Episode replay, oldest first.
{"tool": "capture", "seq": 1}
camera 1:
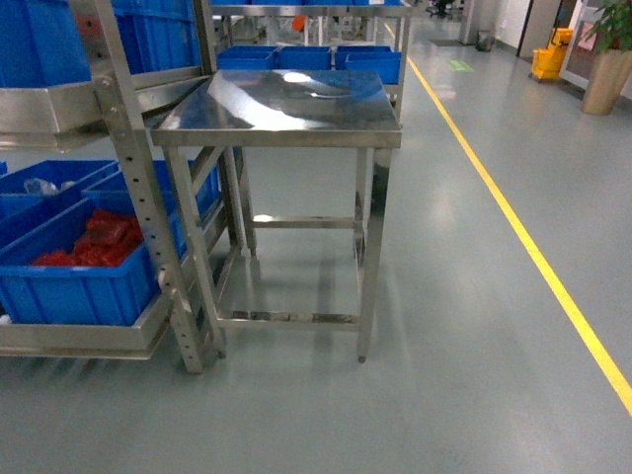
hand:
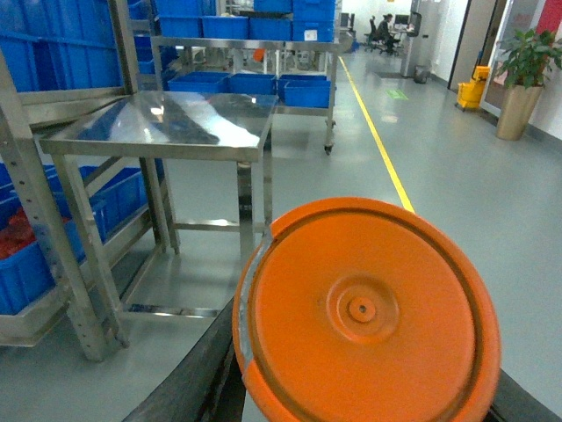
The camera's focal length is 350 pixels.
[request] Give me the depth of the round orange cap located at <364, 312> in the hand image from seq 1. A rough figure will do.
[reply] about 67 millimeters
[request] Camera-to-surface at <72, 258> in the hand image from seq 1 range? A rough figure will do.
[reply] about 1010 millimeters
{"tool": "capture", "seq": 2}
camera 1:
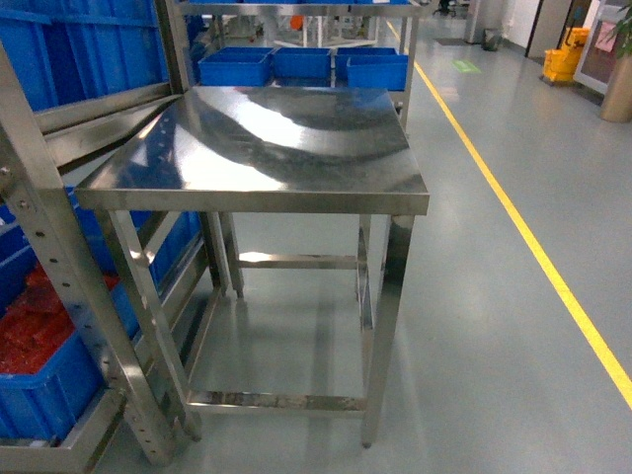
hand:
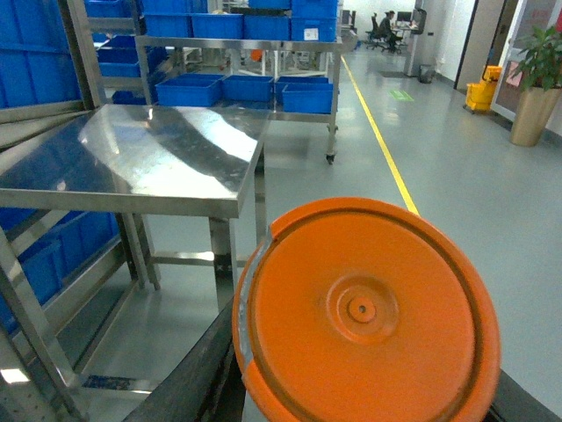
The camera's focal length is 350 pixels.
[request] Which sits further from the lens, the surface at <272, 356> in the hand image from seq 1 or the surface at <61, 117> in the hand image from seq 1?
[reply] the surface at <61, 117> in the hand image from seq 1
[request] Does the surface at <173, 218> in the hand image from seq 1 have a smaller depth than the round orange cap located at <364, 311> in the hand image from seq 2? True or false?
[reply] false
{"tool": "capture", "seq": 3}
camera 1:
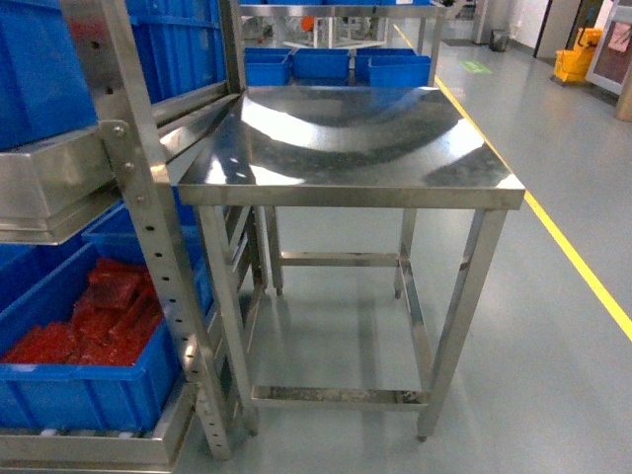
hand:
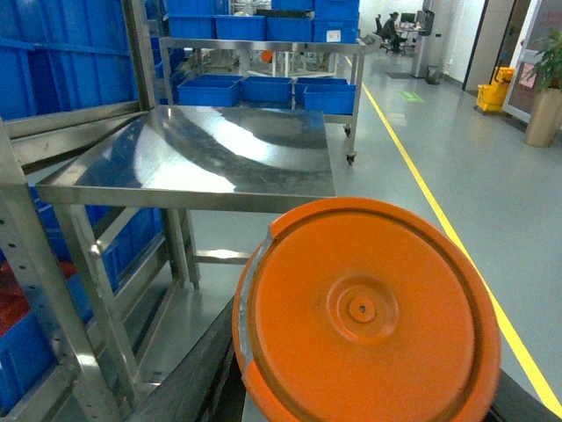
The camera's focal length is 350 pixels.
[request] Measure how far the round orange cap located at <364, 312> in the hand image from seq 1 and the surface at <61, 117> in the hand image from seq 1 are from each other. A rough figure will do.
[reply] about 1119 millimeters
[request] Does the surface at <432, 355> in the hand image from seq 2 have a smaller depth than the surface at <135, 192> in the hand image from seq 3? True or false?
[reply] true
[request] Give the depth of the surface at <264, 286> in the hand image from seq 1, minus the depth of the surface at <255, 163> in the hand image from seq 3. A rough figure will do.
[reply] -692 millimeters
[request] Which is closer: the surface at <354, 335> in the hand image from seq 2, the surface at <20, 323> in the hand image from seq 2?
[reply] the surface at <354, 335> in the hand image from seq 2
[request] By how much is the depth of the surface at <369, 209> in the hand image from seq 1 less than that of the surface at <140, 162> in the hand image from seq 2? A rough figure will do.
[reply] 682 millimeters
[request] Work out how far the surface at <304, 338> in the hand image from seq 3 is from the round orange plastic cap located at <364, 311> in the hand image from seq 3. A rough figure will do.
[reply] about 12 millimeters
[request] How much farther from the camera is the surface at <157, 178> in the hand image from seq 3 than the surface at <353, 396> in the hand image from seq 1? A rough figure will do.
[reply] 619 millimeters
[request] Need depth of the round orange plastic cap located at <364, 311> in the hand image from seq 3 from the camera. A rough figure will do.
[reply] about 66 millimeters
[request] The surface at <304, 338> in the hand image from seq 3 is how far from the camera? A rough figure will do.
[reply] about 65 millimeters
